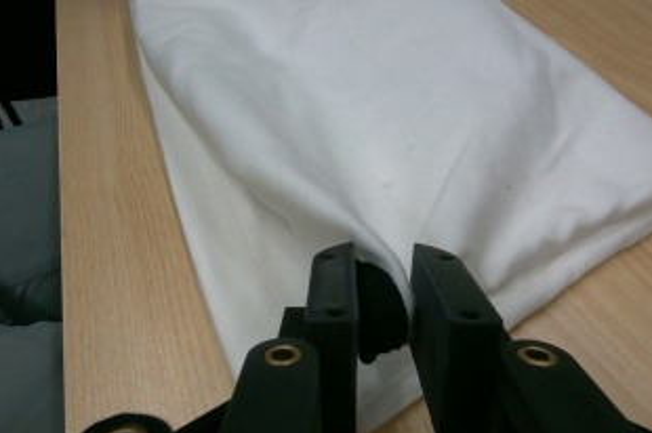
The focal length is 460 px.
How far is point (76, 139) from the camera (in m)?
0.203
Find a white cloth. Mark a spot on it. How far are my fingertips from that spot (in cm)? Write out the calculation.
Where the fingertips would meet: at (376, 278), depth ≈ 11.2 cm
White cloth: at (381, 122), depth ≈ 18.1 cm
Forward = object depth - fingertip depth = 18.1 - 11.2 = 6.9 cm
Right of the fingertips ≈ 0.8 cm
Down from the fingertips ≈ -5.7 cm
Distance = √(forward² + right² + down²) = √(6.9² + 0.8² + (-5.7)²) = 9.0 cm
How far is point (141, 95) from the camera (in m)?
0.224
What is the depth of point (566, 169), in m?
0.165
